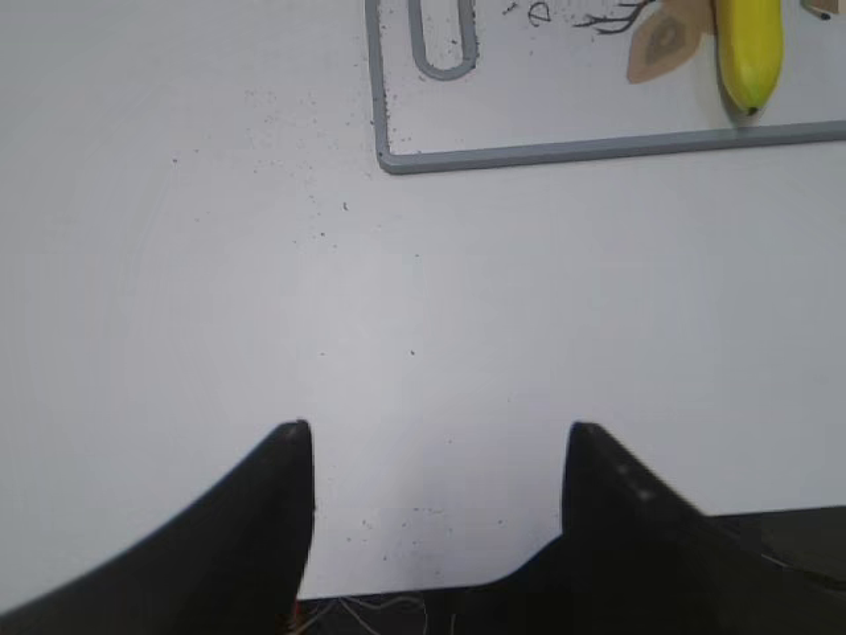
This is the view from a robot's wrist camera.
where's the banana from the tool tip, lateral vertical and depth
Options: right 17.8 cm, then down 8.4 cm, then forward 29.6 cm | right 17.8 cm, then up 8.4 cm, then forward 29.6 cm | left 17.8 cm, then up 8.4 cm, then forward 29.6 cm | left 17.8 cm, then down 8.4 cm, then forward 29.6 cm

right 17.8 cm, then up 8.4 cm, then forward 29.6 cm

